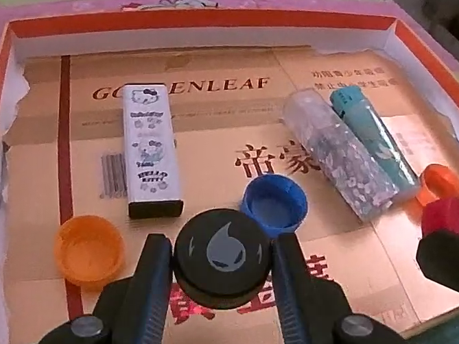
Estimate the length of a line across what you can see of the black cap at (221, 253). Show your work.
Actual size ≈ 3.0 cm
Edge pixels: (221, 208), (221, 309)
Size in the image = 309 - 208 = 101 px
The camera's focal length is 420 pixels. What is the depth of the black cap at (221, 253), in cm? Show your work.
Depth = focal length · actual size / size in the image = 420 · 3.0 / 101 = 12.5 cm
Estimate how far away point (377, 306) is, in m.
0.172
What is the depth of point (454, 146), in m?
0.260
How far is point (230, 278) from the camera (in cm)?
11.2
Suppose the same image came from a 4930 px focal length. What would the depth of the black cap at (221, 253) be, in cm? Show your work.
Depth = focal length · actual size / size in the image = 4930 · 3.0 / 101 = 146.4 cm
